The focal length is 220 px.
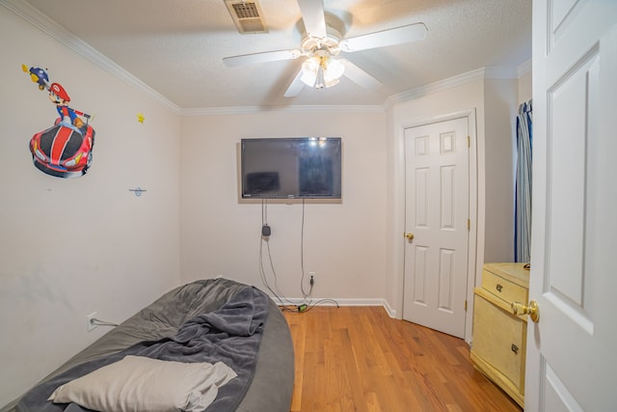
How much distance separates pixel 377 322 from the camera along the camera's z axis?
2402mm

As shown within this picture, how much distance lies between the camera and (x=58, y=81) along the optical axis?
1.50 m

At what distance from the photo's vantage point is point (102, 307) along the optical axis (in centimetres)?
181

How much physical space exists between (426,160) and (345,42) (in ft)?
4.78

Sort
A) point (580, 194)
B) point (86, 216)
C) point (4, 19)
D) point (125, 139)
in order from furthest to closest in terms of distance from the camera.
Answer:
1. point (125, 139)
2. point (86, 216)
3. point (4, 19)
4. point (580, 194)

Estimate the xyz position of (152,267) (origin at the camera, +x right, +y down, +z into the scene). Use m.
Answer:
(-1.67, 0.66, 2.40)

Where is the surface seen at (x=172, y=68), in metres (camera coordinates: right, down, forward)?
(-1.17, -1.18, 1.92)

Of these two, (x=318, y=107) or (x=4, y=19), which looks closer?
(x=4, y=19)

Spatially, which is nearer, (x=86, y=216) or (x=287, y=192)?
(x=86, y=216)

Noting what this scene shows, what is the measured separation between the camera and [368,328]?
2.29 m

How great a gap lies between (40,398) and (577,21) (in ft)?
7.78

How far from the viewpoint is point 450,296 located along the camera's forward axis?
217 centimetres

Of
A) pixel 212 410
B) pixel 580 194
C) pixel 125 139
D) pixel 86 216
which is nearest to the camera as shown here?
pixel 580 194

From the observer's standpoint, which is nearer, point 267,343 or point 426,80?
point 267,343

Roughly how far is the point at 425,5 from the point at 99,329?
3.21m

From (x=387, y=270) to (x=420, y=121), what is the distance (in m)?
1.72

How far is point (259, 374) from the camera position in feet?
3.98

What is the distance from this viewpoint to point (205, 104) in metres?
2.67

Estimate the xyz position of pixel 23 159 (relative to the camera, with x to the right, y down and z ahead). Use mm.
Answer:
(-1682, -273, 1322)

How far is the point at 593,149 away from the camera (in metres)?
0.53

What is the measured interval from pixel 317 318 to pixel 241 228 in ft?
4.60

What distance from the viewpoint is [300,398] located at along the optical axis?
1.49 meters

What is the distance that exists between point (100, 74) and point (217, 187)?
4.66 feet
